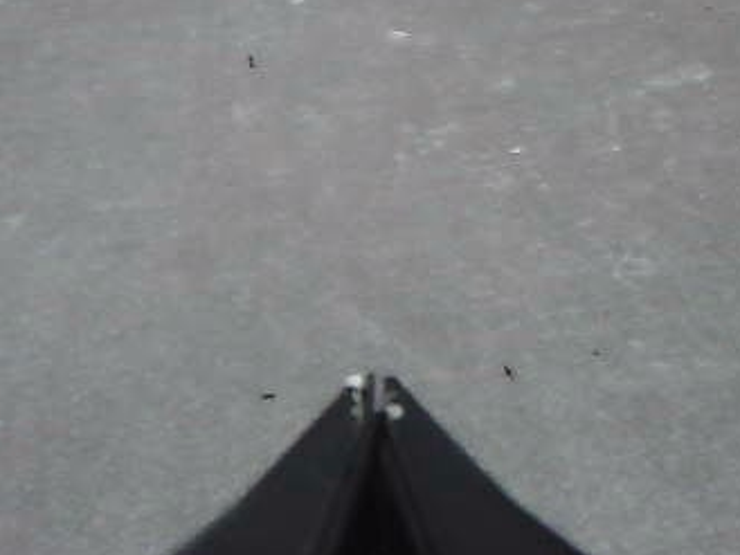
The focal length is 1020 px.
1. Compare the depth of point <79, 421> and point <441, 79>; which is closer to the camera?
Should be point <79, 421>.
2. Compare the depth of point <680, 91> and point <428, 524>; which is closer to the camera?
Should be point <428, 524>.
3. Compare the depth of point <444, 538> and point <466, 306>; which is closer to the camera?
Should be point <444, 538>.
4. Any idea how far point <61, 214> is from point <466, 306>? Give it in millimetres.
Best guess: 171 mm.
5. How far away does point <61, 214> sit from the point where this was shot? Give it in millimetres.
Approximately 405 mm.
